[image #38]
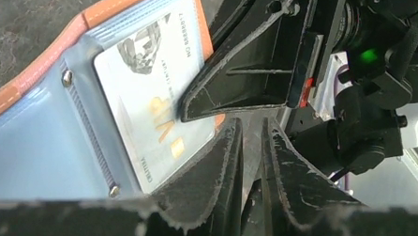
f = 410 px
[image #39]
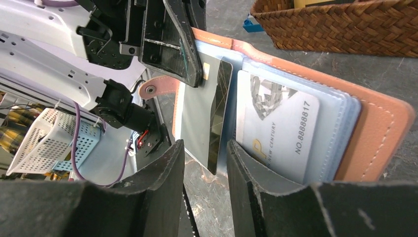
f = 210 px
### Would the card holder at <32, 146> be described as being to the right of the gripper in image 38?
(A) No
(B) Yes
A

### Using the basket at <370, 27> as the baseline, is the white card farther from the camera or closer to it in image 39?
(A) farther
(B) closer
B

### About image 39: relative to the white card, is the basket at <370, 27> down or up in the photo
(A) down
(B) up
B

